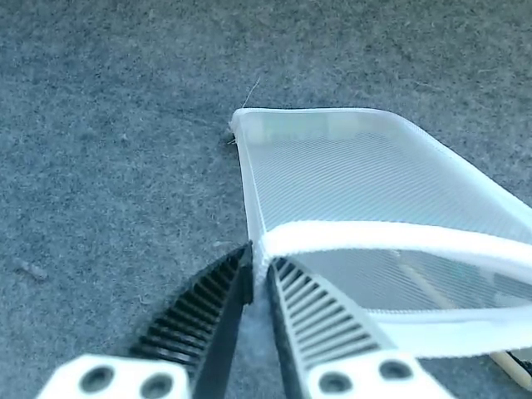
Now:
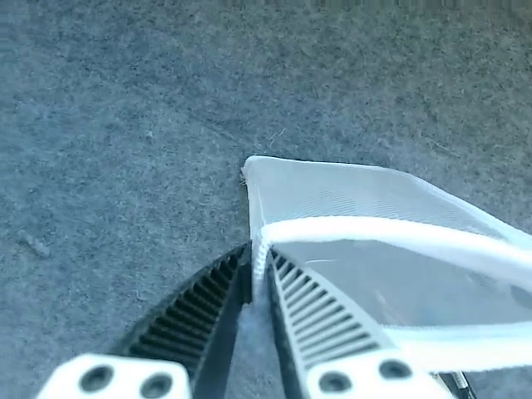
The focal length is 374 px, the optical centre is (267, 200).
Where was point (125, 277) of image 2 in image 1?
[126, 284]
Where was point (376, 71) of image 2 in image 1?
[339, 25]
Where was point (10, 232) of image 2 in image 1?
[6, 262]
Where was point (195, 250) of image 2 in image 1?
[190, 243]
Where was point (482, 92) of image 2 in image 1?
[454, 21]
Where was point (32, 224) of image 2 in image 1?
[25, 250]
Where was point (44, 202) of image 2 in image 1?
[34, 226]
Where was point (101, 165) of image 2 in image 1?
[82, 177]
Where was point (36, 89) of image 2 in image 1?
[8, 118]
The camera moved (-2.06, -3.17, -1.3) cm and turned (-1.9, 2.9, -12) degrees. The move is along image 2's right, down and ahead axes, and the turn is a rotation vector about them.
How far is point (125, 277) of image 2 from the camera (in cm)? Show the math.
In image 1: (126, 284)
Lens distortion: small
With the camera's turn undone = (126, 284) rotated by (1.9, -2.9, 12) degrees = (91, 239)
Shift in y = 239 - 277 = -38 px
Pixels from centre = 239 - 200 = 39 px
Depth = (focal length * move down - pixels from centre * move ahead) / shift = (374 * (-3.17) - 39 * (-1.3)) / (-38) = (-1185.58 - (-50.7)) / (-38) = -1134.88 / (-38) = 29.9 cm
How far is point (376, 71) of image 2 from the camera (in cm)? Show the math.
In image 1: (339, 25)
Lens distortion: small
With the camera's turn undone = (339, 25) rotated by (1.9, -2.9, 12) degrees = (357, 29)
Shift in y = 29 - 71 = -42 px
Pixels from centre = 29 - 200 = -171 px
Depth = (focal length * move down - pixels from centre * move ahead) / shift = (374 * (-3.17) - (-171) * (-1.3)) / (-42) = (-1185.58 - 222.3) / (-42) = -1407.88 / (-42) = 33.5 cm
